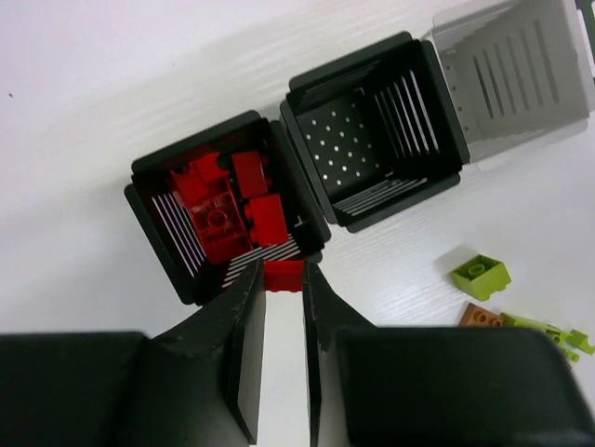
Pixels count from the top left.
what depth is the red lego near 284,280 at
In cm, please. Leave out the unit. 14.4
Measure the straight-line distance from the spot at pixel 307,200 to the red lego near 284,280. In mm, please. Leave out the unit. 57
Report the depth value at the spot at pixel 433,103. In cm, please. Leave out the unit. 19.9
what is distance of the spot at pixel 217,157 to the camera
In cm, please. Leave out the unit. 24.1
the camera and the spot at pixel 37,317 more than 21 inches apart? no
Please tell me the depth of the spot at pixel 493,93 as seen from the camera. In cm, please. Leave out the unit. 27.1
